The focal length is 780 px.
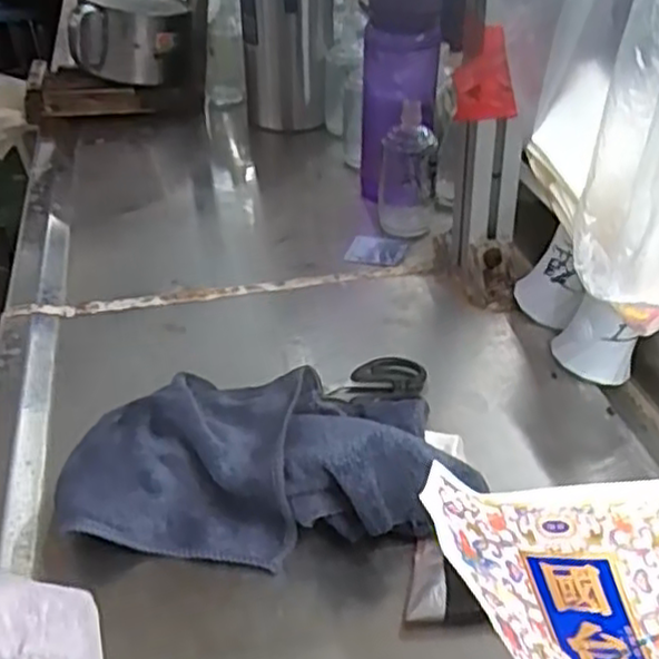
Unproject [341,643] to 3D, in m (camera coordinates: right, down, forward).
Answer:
(0.006, 0.158, 0.393)

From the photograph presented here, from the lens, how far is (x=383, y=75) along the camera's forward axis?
763 millimetres

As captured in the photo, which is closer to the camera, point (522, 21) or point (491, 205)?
point (522, 21)

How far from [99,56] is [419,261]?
53.6cm

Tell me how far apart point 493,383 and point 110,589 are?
295mm

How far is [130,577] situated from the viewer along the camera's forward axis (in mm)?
434

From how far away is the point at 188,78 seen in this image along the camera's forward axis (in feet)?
3.319

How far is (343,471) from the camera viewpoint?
0.412m

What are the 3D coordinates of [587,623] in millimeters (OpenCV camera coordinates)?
(107, 123, 321)

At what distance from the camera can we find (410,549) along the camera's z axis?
0.439m

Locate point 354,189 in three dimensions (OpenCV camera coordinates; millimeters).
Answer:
(27, -152, 843)

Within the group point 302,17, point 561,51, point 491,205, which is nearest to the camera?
point 561,51

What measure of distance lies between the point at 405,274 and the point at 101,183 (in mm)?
376

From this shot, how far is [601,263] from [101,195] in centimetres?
64.8

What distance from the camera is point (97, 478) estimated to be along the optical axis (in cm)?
45.0

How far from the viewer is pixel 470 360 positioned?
23.49 inches

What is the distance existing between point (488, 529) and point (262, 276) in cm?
40.7

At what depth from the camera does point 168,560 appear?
43.9cm

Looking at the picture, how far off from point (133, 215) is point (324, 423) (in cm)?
46.0

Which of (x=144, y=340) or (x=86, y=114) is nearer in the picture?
(x=144, y=340)

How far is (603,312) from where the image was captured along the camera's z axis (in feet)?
1.803

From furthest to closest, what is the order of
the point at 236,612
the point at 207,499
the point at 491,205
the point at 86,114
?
the point at 86,114 → the point at 491,205 → the point at 207,499 → the point at 236,612

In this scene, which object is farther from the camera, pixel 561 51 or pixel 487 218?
pixel 487 218
